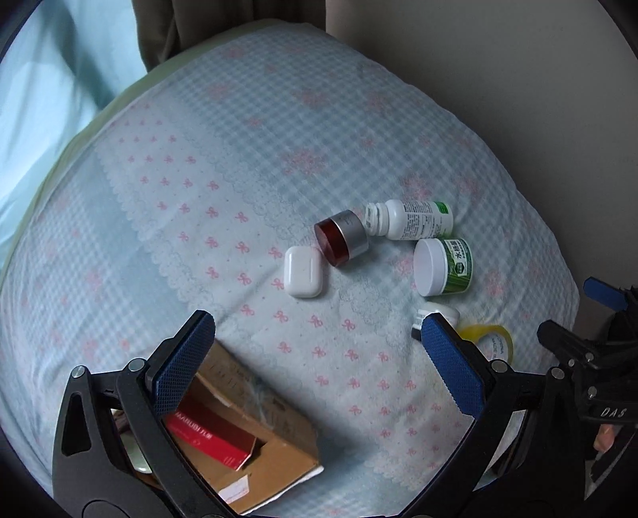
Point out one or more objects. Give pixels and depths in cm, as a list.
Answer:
- red carton (209, 432): 19.5 cm
- cardboard box (251, 440): 21.9 cm
- red-and-silver jar (341, 238): 25.2 cm
- green-labelled jar (443, 267): 24.2 cm
- white bottle (410, 219): 26.4 cm
- white earbud case (302, 271): 27.1 cm

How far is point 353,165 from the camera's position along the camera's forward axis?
1.044ft

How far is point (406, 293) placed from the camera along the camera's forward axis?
0.958 ft

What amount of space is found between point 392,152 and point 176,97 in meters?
0.379

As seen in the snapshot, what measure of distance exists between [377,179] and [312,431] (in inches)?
12.82

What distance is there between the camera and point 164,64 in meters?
0.348

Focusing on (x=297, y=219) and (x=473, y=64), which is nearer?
(x=297, y=219)

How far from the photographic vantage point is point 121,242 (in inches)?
10.44

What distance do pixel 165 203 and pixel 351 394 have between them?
34.6 centimetres

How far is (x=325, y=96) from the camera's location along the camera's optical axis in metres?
0.342

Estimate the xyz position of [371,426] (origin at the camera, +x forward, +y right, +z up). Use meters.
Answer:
(0.247, 0.067, -0.235)

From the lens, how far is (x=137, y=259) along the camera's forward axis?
0.863 feet

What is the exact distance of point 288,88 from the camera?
34.0 centimetres

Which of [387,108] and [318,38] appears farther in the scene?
[318,38]

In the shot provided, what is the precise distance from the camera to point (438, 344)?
0.297 feet

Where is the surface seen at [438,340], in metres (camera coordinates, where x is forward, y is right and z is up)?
(0.090, 0.051, -0.041)

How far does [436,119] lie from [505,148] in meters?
0.245

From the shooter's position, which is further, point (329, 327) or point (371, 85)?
point (371, 85)
